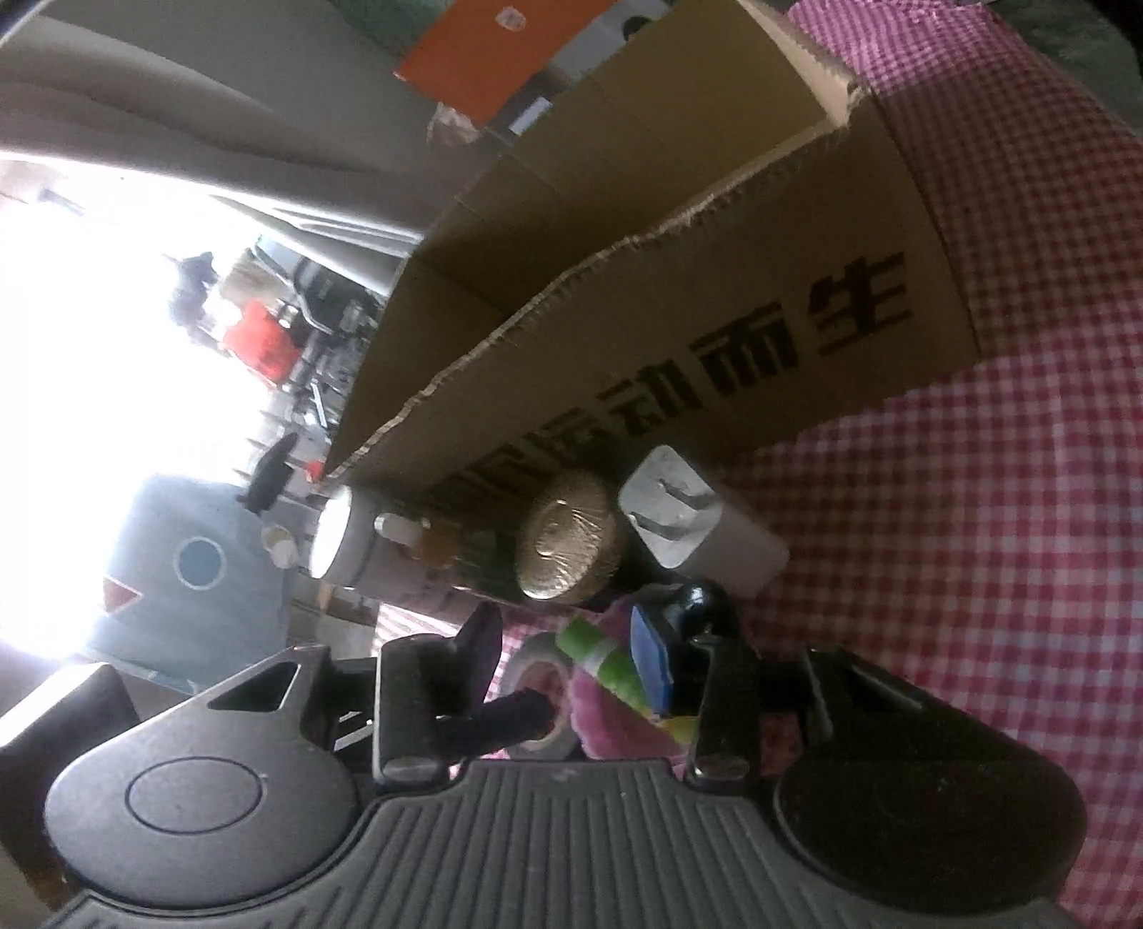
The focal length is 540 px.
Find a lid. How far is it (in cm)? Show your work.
Pixel: (569, 549)
Edge pixels: (563, 602), (581, 471)
Size in pixels = √((581 − 563)² + (602 − 471)²) = 132 px
Actual size ≈ 5.2 cm
Distance = focal length × actual size ÷ size in pixels = 540 × 5.2 ÷ 132 = 21.3 cm
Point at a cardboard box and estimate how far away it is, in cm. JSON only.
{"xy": [704, 259], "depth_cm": 12.6}
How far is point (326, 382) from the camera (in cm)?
153.8
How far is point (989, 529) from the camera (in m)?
0.123
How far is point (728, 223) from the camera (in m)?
0.115
